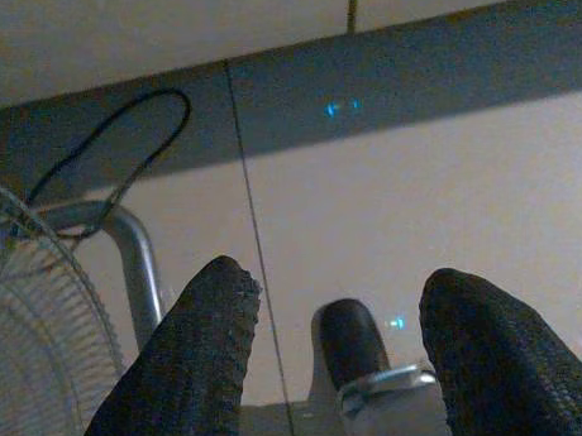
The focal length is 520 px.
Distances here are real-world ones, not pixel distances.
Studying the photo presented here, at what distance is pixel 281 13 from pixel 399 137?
0.692 ft

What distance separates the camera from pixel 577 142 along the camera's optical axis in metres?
0.61

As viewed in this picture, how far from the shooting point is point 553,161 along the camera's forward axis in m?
0.61

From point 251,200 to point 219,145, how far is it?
8.0 centimetres

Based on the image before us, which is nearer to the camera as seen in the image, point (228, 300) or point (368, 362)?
point (228, 300)

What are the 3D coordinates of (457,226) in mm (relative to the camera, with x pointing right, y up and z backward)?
(199, -11, -612)

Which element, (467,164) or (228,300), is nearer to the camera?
(228,300)

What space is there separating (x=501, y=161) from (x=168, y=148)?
410 mm

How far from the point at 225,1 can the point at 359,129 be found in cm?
23.3

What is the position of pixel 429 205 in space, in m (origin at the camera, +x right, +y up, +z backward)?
(0.167, 0.015, -0.617)

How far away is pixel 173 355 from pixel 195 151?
23.37 inches

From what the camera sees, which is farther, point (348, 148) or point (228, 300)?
point (348, 148)

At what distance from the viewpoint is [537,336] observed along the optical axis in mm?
72

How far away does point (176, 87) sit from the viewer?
64.4cm

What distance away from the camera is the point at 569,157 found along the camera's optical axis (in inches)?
24.13

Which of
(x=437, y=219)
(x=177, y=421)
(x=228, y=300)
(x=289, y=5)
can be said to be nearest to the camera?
(x=177, y=421)

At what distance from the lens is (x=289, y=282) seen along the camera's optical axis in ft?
2.04

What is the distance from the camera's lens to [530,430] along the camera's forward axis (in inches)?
2.46

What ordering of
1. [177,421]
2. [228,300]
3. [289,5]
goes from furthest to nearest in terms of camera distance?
[289,5] > [228,300] > [177,421]

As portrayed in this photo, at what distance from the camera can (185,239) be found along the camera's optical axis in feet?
2.07

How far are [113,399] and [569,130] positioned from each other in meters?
0.67

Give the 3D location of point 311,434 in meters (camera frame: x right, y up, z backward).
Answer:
(0.024, -0.264, -0.603)

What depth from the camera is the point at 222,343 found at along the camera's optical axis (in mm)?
76
